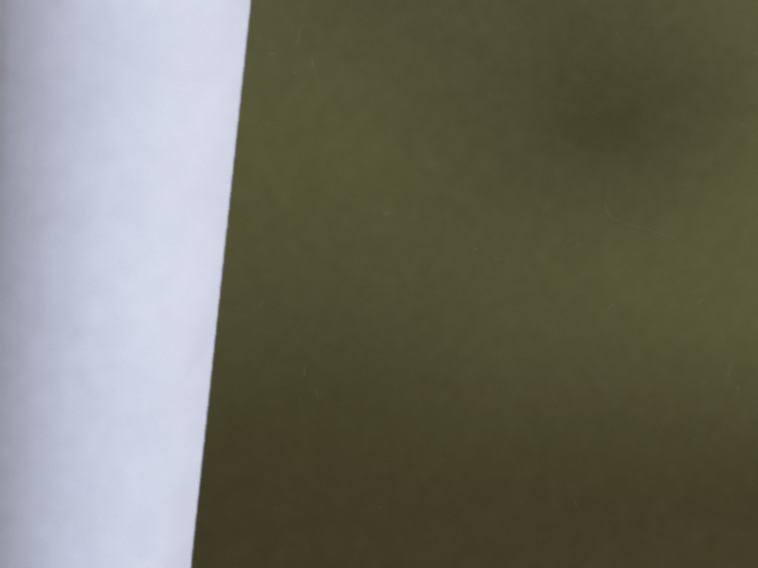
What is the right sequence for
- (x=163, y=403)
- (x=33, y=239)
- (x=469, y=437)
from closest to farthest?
(x=33, y=239) < (x=163, y=403) < (x=469, y=437)

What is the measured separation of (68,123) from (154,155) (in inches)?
0.99

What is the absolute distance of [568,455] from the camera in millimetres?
1377

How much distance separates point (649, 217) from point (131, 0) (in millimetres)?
709

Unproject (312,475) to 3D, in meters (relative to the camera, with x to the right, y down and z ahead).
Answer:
(-0.039, 0.113, 1.386)

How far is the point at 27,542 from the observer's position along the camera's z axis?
690mm

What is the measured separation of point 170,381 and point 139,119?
0.099 metres

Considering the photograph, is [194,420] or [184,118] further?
[194,420]

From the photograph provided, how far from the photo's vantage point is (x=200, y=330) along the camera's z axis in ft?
2.173

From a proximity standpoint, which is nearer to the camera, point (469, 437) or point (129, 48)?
point (129, 48)

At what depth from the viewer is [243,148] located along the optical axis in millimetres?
1206

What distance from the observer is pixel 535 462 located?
54.37 inches

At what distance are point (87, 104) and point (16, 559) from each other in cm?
17.2

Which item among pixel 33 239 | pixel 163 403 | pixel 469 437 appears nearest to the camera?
pixel 33 239

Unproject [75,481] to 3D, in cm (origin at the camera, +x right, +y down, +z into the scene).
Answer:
(-8.6, 5.6, 67.1)

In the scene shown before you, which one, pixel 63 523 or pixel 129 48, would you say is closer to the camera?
pixel 129 48

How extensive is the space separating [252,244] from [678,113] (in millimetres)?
236

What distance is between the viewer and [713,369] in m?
1.328

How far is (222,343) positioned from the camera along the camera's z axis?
1306mm

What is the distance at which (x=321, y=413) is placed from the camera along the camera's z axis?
1348mm

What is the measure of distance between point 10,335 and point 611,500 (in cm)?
81.2

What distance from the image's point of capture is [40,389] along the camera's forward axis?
2.129 ft

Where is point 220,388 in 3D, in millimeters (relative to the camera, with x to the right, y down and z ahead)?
(-90, 59, 1332)
